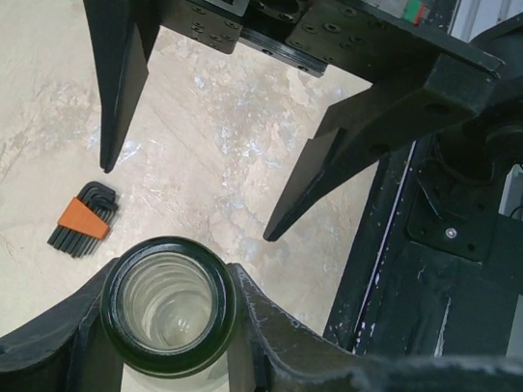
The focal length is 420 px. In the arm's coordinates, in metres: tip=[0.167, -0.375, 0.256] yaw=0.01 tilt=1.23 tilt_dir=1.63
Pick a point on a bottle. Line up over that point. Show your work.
Bottle: at (170, 290)
Where the gripper would land: (179, 268)
Gap right in the picture ≈ -0.001 m
Gap up in the picture ≈ -0.010 m
Picture right, in the arm's axes = (cos(yaw), sin(yaw)) = (cos(0.01), sin(0.01)) = (1.000, 0.010)
Picture up, in the arm's axes = (-sin(yaw), cos(yaw)) = (-0.010, 1.000)
Move = gap right × picture right + gap up × picture up = -0.001 × (1.000, 0.010) + (-0.010) × (-0.010, 1.000) = (-0.001, -0.010) m
Goal = tip + move = (0.167, -0.375) + (-0.001, -0.010) = (0.166, -0.385) m
Length of the move = √((-0.001)² + (-0.010)²) = 0.010 m
Lined up before the move (within 0.02 m)? 0.010 < 0.02, so yes
